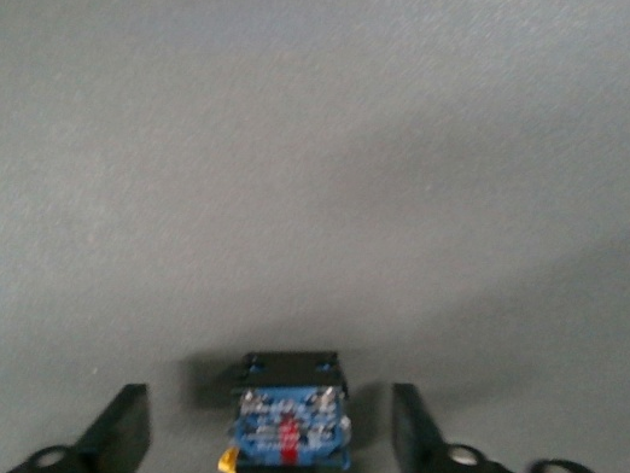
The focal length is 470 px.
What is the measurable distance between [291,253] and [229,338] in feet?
0.121

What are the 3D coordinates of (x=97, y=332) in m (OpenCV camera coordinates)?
(-0.077, 0.034, 0.159)

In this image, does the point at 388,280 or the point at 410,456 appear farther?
the point at 388,280

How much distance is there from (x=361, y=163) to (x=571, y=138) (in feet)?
0.224

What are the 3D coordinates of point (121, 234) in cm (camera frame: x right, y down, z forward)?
(-6.6, -0.1, 15.5)

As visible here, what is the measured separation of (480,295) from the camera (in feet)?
0.528

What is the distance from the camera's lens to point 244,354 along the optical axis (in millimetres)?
162

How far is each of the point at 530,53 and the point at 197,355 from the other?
0.148 metres

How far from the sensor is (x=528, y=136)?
0.154 meters

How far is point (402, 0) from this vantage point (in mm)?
148

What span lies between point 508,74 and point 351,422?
12.9 centimetres

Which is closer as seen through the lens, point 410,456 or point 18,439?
point 410,456

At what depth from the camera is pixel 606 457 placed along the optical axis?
0.555ft

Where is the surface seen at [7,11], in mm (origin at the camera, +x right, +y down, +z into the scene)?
(-99, -73, 145)

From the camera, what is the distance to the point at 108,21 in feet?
0.481

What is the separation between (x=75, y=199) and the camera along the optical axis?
153 millimetres

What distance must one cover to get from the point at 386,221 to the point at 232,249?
2.07 inches

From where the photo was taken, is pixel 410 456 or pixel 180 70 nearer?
pixel 410 456

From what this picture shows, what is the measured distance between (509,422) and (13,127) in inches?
7.82

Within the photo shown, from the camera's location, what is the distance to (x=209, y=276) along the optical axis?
158 mm

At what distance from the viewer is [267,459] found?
0.136 m
